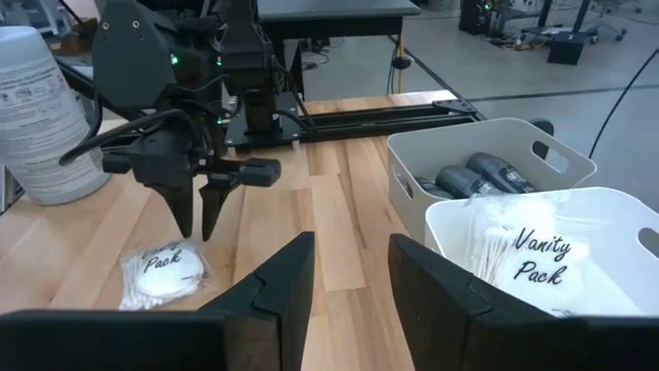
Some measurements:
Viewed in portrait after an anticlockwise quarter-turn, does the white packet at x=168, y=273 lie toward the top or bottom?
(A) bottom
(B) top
A
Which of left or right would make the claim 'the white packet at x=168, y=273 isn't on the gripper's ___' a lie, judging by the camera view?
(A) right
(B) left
B
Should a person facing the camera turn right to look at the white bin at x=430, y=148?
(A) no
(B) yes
A
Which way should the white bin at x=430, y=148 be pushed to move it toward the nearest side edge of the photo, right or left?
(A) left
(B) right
B
